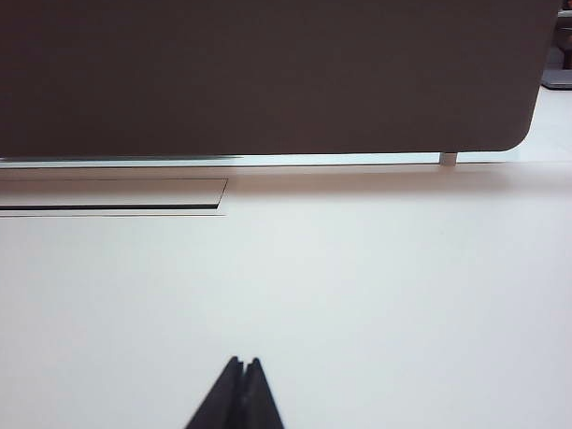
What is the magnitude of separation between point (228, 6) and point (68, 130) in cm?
29.4

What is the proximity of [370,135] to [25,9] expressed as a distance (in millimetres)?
469

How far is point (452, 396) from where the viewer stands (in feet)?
0.923

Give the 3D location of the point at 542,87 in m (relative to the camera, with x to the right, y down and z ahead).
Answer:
(0.659, -0.326, 1.092)

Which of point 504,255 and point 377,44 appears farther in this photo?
point 377,44

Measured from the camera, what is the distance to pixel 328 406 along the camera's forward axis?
10.89 inches

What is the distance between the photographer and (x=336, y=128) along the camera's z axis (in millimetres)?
591

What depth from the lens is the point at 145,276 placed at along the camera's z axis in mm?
405

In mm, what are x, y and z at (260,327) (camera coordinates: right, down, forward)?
(-21, 91, 341)

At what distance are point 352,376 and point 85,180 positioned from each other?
484 mm

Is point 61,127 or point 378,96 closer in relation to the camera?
point 378,96

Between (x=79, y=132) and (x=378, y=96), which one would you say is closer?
(x=378, y=96)

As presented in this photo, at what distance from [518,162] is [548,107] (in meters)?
0.378

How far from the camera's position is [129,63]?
55.5 cm

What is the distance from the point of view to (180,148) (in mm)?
618

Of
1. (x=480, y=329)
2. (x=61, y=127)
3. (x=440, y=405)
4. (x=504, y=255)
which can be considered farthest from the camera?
(x=61, y=127)

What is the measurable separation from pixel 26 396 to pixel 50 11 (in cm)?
45.8

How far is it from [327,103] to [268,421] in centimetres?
53.1

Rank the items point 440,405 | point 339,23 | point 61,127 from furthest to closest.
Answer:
1. point 61,127
2. point 339,23
3. point 440,405

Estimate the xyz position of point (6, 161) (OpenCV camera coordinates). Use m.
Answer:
(-0.444, -0.085, 0.678)

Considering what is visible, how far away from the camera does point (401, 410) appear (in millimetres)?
273

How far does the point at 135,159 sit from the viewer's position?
2.181 ft

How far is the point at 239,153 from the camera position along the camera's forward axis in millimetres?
619
